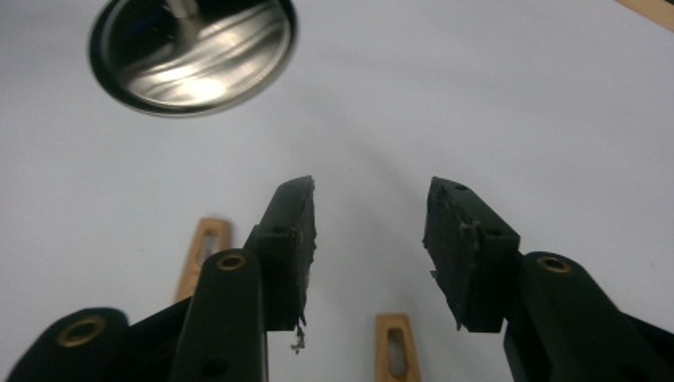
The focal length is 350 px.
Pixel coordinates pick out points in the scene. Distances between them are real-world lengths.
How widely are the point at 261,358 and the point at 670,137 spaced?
11.21 inches

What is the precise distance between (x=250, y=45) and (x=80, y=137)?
0.407 ft

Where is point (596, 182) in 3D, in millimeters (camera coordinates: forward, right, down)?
(206, 157, -5)

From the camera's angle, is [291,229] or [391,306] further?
[391,306]

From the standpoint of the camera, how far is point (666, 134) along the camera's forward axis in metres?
0.219

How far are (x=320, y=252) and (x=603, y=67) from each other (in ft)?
0.770

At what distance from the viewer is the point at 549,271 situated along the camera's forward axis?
0.066 meters

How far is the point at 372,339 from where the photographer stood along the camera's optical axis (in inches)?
6.81

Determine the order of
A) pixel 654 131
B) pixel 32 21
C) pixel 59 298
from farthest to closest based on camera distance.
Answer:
pixel 32 21, pixel 654 131, pixel 59 298

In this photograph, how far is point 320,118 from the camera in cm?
22.3

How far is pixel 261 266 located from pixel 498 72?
22.9cm

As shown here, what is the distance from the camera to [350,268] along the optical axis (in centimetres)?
18.6

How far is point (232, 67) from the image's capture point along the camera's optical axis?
0.763ft

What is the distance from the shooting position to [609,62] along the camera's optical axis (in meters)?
0.242

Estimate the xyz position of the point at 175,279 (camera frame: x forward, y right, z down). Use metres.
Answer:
(0.183, -0.086, 0.047)

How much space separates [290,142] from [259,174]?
0.028 metres

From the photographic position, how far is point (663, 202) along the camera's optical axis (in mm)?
202

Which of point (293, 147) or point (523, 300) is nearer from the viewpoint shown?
point (523, 300)

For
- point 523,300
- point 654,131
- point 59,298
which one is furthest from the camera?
point 654,131

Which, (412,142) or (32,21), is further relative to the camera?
(32,21)

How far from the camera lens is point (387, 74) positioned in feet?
0.777

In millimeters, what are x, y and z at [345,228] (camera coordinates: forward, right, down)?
(195, 5, 21)

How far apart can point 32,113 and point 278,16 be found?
175 mm
